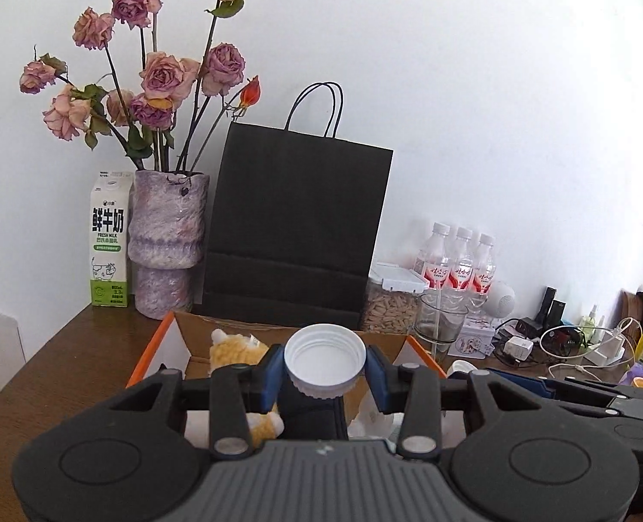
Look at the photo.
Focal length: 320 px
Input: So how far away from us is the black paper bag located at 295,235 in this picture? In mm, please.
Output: 483
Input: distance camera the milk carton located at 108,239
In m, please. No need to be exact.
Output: 0.45
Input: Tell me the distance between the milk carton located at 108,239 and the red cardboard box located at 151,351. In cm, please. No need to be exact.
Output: 28
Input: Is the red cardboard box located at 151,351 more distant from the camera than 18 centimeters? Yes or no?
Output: yes
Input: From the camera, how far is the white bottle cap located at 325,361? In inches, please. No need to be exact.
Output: 6
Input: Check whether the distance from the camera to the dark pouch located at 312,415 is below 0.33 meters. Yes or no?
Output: yes
